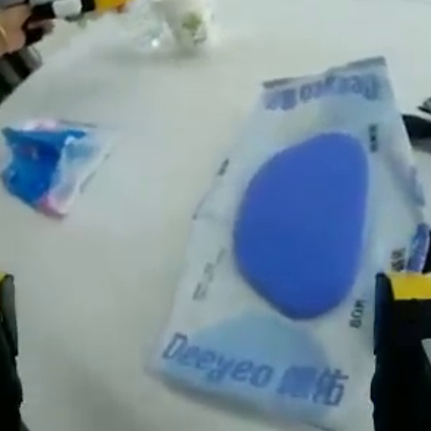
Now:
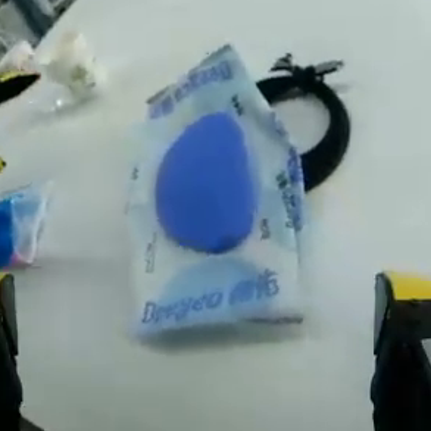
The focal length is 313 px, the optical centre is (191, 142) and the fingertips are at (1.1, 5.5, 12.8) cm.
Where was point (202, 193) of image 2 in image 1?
[296, 230]
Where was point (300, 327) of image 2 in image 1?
out of view
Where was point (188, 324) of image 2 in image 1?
[220, 389]
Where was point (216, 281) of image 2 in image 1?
[272, 351]
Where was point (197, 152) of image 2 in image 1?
[308, 174]
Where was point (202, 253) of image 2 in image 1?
[270, 307]
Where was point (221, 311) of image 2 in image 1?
[265, 393]
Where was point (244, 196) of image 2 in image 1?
[347, 260]
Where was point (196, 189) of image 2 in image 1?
[291, 221]
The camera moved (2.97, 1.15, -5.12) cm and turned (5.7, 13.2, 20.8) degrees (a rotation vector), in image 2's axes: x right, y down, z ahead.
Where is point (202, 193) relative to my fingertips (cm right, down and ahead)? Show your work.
In image 1: (296, 230)
Lens distortion: too large to triangulate
Estimated depth ≈ 21.0 cm
Right of the camera = (x - centre x) · depth / focal length = (202 - 191) · 21.0 / 313 = 0.7 cm
Down from the camera = (y - centre y) · depth / focal length = (193 - 142) · 21.0 / 313 = 3.4 cm
From the fingertips = (right, down, depth) - fingertips = (0.7, 3.4, 21.0) - (1.1, 5.5, 12.8) = (-0.4, -2.1, 8.2) cm
Is that point where the fingertips would close? no
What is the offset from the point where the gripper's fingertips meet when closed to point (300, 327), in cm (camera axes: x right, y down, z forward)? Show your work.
In image 1: out of view, so can't triangulate
Estimated depth ≈ 14.5 cm
Right of the camera ≈ 6.1 cm
Down from the camera ≈ 10.3 cm
From the fingertips = (right, down, depth) - fingertips = (6.1, 10.3, 14.5) - (1.1, 5.5, 12.8) = (5.0, 4.8, 1.7) cm
Is that point where the fingertips would close? no
